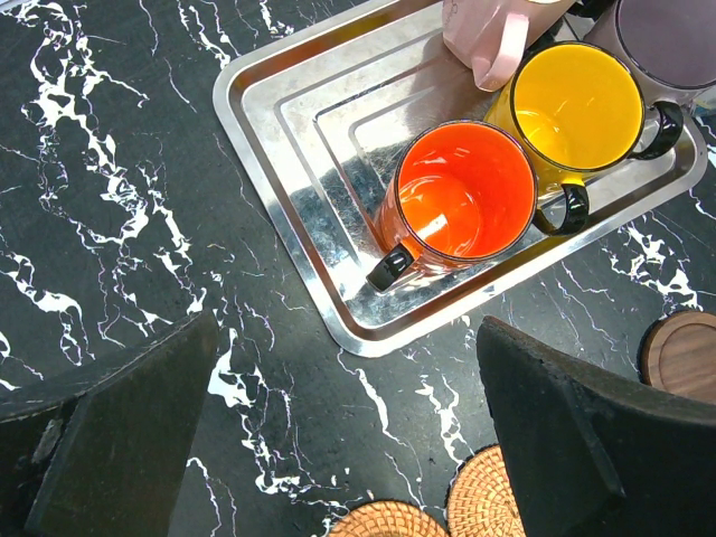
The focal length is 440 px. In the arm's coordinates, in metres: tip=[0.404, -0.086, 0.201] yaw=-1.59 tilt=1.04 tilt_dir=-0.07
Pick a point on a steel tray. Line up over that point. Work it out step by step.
Steel tray: at (319, 109)
Where the gripper would land: (326, 336)
Error right in the picture ≈ -0.008 m
Error up in the picture ≈ 0.181 m
Picture right, in the arm's axes = (cos(yaw), sin(yaw)) = (cos(-1.59), sin(-1.59)) = (-0.019, -1.000)
Picture up, in the arm's axes = (-sin(yaw), cos(yaw)) = (1.000, -0.019)
Move = error right * picture right + error up * picture up = -0.008 * (-0.019, -1.000) + 0.181 * (1.000, -0.019) = (0.181, 0.005) m
Goal = tip + move = (0.404, -0.086) + (0.181, 0.005) = (0.585, -0.081) m
Distance to move = sqrt(0.181^2 + 0.005^2) = 0.181 m
Lined up to begin with (within 0.02 m)? 0.181 >= 0.02, so no
